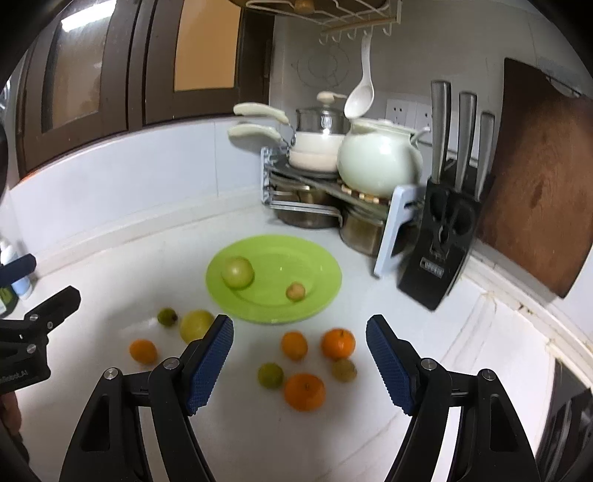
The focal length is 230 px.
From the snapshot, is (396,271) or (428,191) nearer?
(428,191)

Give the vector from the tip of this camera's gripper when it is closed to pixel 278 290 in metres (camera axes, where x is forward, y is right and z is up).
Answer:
(0.226, -0.034, -0.019)

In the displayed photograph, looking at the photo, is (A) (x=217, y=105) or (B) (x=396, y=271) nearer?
(B) (x=396, y=271)

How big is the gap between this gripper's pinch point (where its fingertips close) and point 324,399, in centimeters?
15.3

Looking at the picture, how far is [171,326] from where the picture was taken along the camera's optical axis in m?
0.278

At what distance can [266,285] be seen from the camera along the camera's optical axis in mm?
363

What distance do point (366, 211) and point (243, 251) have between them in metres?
0.243

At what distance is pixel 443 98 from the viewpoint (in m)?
0.173

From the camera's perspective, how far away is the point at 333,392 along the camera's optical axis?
0.732 feet

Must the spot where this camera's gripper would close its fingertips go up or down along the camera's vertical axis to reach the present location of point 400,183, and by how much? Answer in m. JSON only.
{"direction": "up", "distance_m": 0.150}

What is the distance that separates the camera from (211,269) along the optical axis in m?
0.364

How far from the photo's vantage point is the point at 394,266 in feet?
1.329

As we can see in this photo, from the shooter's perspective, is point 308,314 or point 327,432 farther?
point 308,314

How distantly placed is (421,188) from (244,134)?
1.344ft

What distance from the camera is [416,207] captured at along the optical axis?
354 millimetres

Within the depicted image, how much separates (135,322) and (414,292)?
17.69 inches

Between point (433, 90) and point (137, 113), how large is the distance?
1.987ft

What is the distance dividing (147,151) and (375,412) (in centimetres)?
62.8

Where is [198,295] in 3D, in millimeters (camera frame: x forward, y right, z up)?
(338, -162, -65)

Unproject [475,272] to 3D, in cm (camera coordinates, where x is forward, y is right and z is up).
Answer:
(39.5, 38.7, -3.9)

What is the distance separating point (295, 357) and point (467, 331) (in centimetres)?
28.9

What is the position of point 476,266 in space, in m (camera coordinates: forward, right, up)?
(0.392, 0.386, -0.025)

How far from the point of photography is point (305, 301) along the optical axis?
12.84 inches

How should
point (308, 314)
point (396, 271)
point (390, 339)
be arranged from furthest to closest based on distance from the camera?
point (396, 271) > point (308, 314) > point (390, 339)

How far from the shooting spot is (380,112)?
468 mm

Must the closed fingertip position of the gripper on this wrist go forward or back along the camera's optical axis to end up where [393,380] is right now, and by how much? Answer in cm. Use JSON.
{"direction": "back", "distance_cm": 5.4}

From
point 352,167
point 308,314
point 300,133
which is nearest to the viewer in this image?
point 308,314
